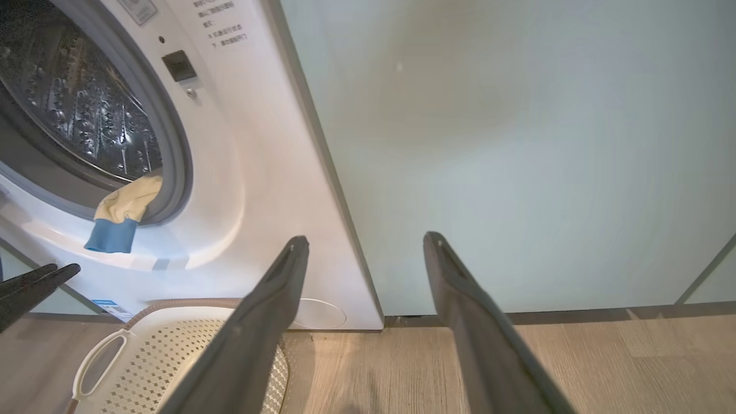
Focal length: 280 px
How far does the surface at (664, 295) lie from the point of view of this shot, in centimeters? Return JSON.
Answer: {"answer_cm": 35.8}
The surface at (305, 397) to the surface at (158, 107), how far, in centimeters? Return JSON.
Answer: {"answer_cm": 46.5}
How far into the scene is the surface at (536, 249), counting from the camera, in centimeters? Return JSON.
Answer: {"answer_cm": 32.0}
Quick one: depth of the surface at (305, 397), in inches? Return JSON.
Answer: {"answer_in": 18.1}
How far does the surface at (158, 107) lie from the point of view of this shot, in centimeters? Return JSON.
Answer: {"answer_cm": 26.3}
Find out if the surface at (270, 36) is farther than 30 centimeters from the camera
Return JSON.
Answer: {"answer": false}
